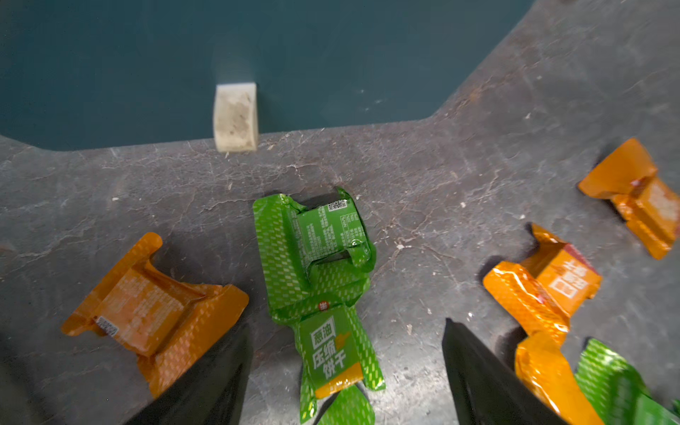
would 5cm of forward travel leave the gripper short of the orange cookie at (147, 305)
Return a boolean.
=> false
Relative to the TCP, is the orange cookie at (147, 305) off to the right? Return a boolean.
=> false
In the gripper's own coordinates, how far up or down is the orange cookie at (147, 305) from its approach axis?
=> 2.3cm down
